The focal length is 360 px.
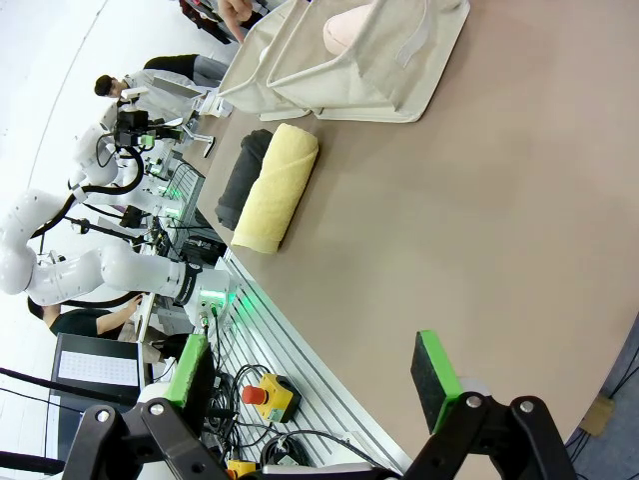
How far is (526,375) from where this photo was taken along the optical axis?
9.59 inches

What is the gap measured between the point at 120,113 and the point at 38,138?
14.761 ft

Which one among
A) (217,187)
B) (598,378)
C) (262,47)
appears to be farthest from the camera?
(217,187)

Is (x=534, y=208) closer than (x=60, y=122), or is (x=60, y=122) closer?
(x=534, y=208)

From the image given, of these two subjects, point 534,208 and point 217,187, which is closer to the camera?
point 534,208

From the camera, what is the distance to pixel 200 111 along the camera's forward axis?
8.090ft

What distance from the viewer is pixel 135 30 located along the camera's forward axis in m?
3.931

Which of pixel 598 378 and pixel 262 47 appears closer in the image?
pixel 598 378

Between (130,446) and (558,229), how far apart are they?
31.5 cm

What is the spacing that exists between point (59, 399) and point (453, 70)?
142.3 cm

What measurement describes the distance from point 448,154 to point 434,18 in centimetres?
20.2

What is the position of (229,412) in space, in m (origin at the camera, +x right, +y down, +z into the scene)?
(-0.238, 0.430, 0.856)

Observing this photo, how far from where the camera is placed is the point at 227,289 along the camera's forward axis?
1.064m

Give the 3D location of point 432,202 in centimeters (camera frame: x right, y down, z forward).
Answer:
(12.1, -4.8, 37.6)

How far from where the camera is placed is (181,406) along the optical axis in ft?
0.341

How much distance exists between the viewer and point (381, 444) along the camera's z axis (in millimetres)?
493

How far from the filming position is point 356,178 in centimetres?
49.6

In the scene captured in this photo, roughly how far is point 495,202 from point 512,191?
0.020 meters

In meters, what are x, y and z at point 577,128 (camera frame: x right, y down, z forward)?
(0.230, -0.106, 0.254)

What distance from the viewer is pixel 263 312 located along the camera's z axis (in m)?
0.883

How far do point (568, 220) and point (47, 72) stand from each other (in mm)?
5532

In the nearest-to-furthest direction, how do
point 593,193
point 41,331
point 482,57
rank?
point 593,193 < point 482,57 < point 41,331

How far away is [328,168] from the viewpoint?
0.559 metres
